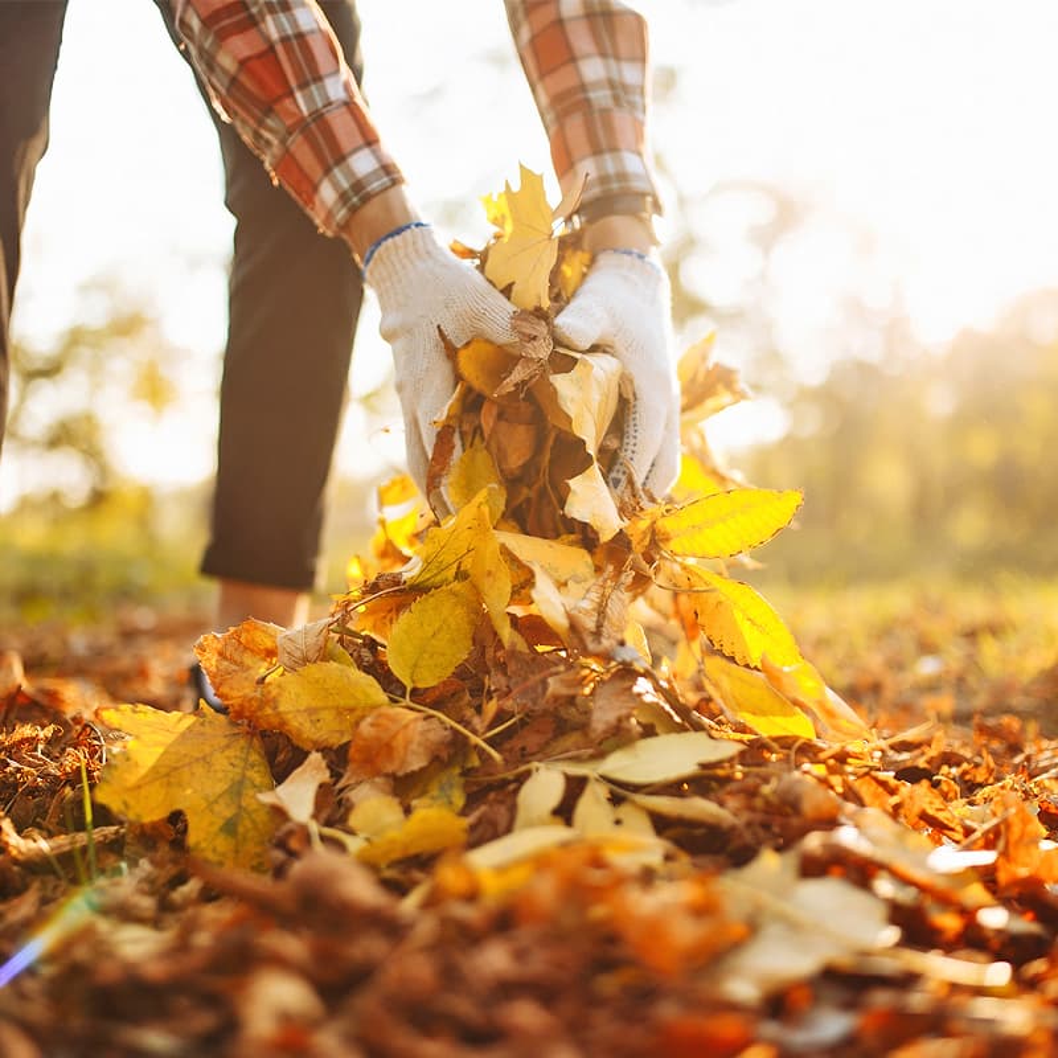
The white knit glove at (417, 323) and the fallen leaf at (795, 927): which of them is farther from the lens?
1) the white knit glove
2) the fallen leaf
1) the white knit glove
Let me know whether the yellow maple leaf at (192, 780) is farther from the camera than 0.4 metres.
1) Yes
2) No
1) Yes
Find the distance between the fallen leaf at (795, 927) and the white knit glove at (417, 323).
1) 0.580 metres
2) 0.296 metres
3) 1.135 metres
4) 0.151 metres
1) 0.580 metres
